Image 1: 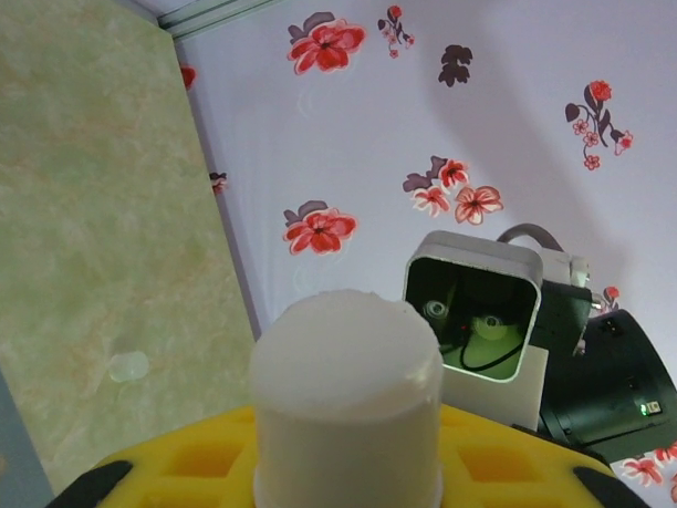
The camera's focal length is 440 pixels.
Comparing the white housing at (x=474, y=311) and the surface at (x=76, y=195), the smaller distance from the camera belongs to the white housing at (x=474, y=311).
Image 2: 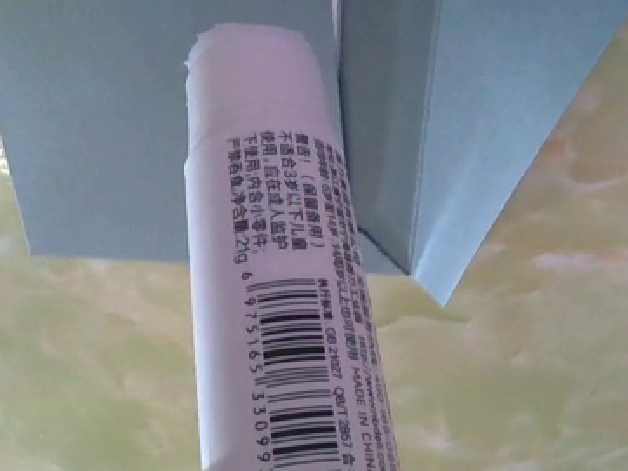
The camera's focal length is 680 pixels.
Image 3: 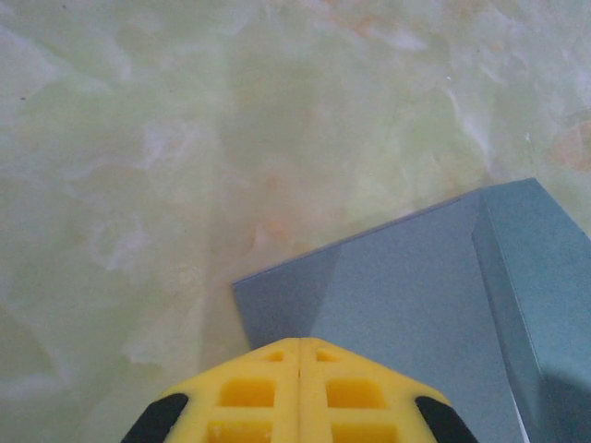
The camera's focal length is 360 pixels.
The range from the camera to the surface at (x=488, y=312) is 13 centimeters.
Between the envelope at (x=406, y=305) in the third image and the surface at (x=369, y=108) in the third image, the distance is 7 centimeters.
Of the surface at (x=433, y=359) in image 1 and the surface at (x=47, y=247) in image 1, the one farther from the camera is the surface at (x=47, y=247) in image 1.
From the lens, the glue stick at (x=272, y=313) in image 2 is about 8 centimeters away.
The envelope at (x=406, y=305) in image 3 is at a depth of 12 centimeters.
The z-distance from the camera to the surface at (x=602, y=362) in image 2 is 21 centimeters.
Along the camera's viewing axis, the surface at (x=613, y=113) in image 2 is 17 centimeters out.
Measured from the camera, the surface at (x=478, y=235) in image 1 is 64 centimeters away.
